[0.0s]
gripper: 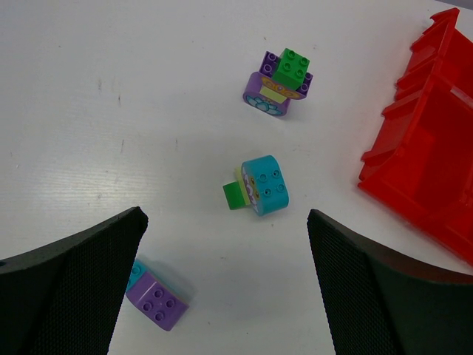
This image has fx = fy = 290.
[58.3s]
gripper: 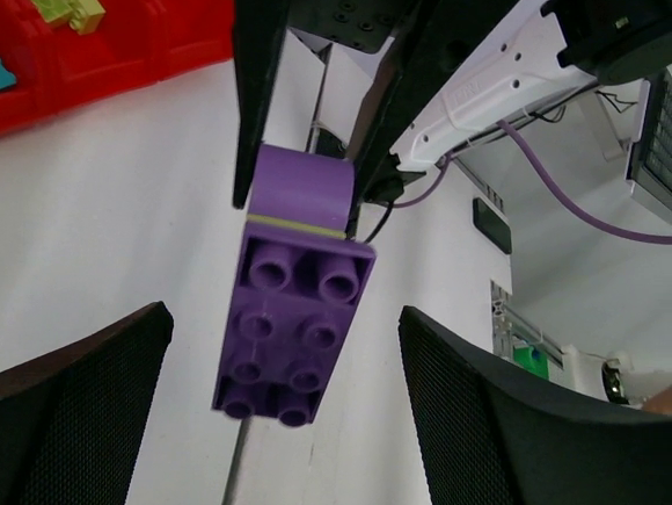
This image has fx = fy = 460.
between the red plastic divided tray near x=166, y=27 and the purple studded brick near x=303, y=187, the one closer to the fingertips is the purple studded brick.
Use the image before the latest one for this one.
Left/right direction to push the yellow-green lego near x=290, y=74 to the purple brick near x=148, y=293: left.
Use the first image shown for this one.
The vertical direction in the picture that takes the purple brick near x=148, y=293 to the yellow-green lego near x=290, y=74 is up.
